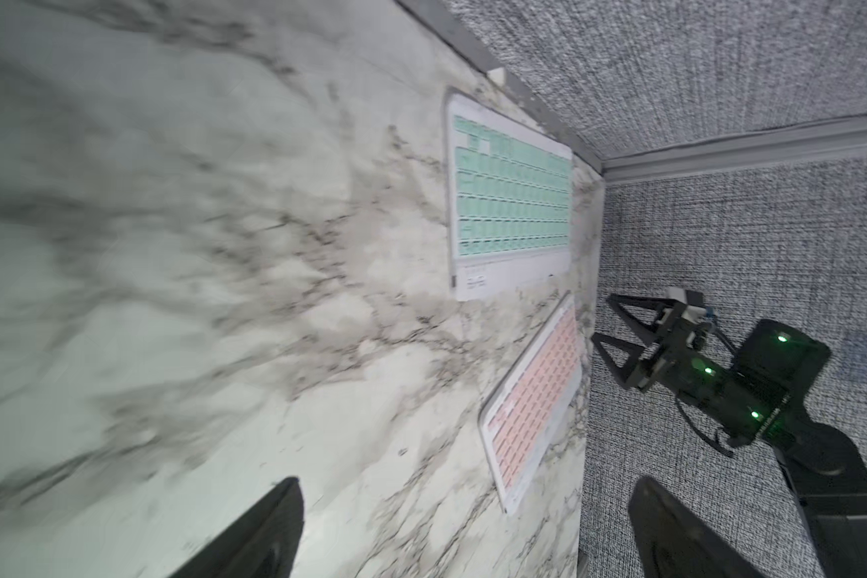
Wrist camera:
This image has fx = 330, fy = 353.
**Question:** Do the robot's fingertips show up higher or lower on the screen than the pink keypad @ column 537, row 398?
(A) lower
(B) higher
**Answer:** (A) lower

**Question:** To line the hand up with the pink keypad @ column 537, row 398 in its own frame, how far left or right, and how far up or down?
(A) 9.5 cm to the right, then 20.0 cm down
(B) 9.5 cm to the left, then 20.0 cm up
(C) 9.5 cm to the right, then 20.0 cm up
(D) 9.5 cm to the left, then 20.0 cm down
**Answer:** (A) 9.5 cm to the right, then 20.0 cm down

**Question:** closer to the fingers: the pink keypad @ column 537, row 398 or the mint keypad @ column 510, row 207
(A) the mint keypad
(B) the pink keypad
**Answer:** (A) the mint keypad

